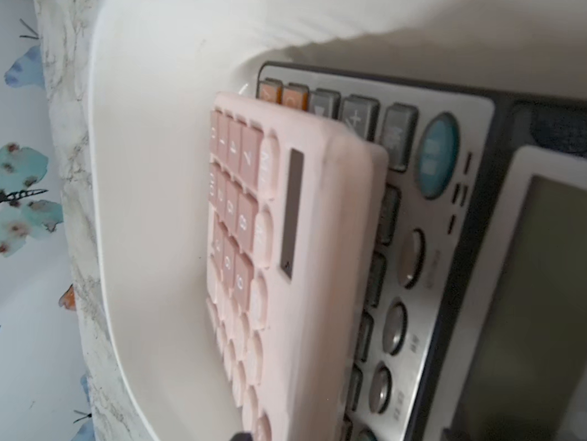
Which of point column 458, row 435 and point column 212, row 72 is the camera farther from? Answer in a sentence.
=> Between point column 458, row 435 and point column 212, row 72, the more distant from the lens is point column 212, row 72.
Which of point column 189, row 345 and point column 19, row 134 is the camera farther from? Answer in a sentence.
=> Between point column 189, row 345 and point column 19, row 134, the more distant from the lens is point column 19, row 134.
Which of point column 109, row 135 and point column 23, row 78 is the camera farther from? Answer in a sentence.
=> Between point column 109, row 135 and point column 23, row 78, the more distant from the lens is point column 23, row 78.
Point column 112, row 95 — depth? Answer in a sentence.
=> The range from the camera to point column 112, row 95 is 16.7 centimetres.
